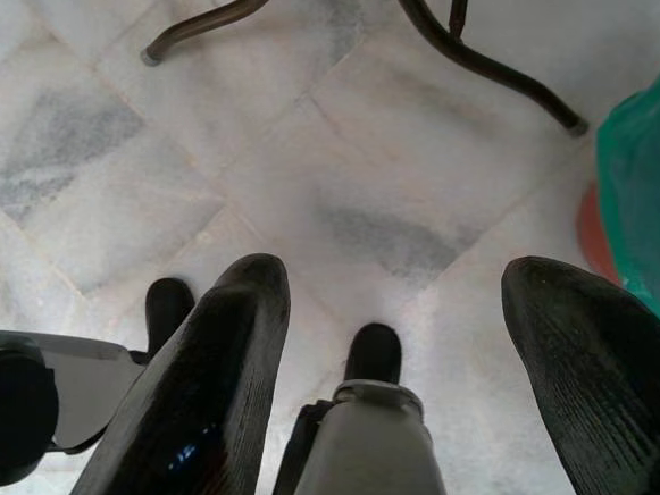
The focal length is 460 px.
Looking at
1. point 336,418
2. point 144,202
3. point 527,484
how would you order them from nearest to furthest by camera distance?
1. point 336,418
2. point 527,484
3. point 144,202

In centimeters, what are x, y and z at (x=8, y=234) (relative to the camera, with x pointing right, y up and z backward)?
(-48.4, 2.0, -68.0)

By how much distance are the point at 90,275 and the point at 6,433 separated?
0.409 metres

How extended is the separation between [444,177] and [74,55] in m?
0.594

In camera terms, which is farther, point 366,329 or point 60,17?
point 60,17

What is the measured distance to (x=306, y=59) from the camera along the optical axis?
66.0 cm

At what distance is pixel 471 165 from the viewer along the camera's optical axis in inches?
24.81

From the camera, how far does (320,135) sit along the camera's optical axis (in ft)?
2.133

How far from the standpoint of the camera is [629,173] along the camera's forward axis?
40.5cm

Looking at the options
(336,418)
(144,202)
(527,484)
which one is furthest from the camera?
(144,202)

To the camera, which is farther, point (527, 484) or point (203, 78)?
point (203, 78)

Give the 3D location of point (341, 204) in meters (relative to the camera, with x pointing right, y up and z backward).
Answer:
(0.016, 0.059, -0.642)

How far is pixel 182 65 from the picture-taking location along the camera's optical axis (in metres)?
0.677

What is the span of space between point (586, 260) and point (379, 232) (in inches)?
10.89

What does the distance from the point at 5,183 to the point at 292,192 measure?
44.5 centimetres

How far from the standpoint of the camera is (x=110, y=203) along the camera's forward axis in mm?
668

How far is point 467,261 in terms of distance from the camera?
62.2 cm

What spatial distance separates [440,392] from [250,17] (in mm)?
603

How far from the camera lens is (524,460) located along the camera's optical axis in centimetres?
59.8

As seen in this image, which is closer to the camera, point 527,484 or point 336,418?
point 336,418

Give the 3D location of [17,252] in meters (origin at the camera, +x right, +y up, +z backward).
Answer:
(-0.466, -0.008, -0.676)

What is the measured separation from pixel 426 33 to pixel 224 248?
0.380 meters

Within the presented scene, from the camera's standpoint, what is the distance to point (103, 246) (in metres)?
0.663
